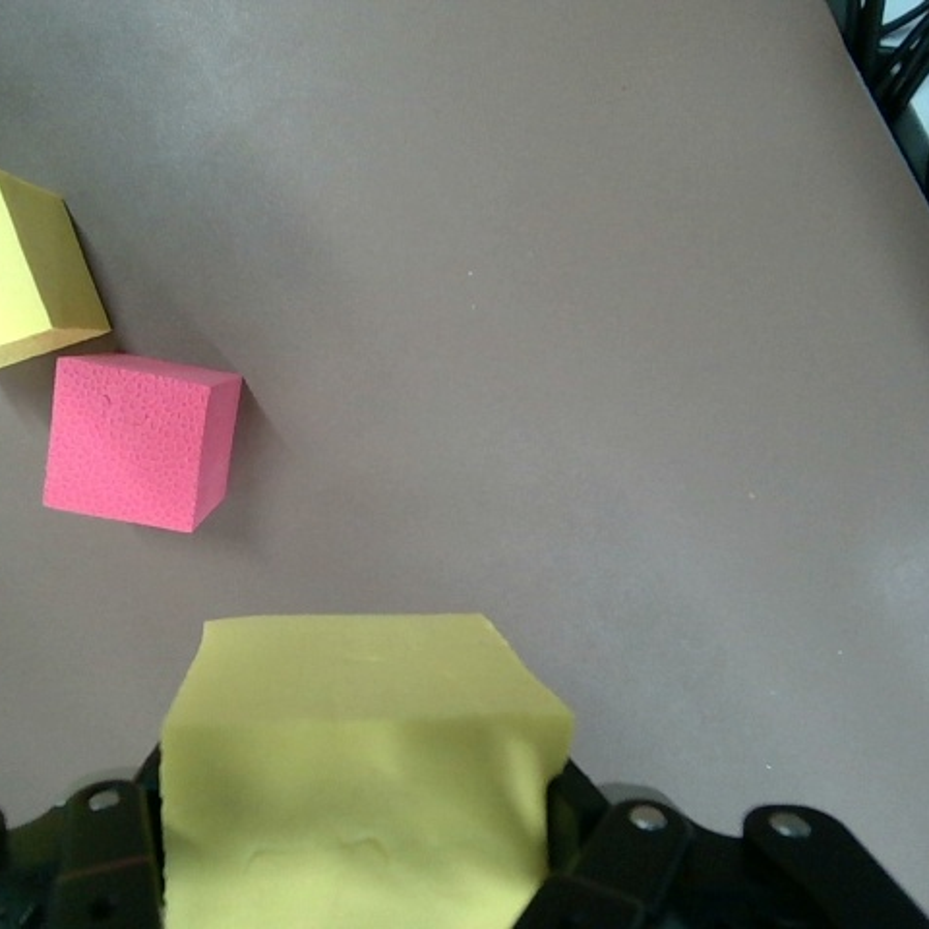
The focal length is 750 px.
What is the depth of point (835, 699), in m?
0.391
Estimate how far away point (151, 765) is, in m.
0.127
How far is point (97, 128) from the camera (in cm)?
32.5
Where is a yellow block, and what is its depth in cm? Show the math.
Pixel: (359, 763)
Edge pixels: (161, 772), (558, 772)
Size in pixels = 558 - 161 = 397 px
Actual size ≈ 6.1 cm
Distance from the camera = focal length * actual size / size in pixels = 750 * 6.1 / 397 = 11.5 cm
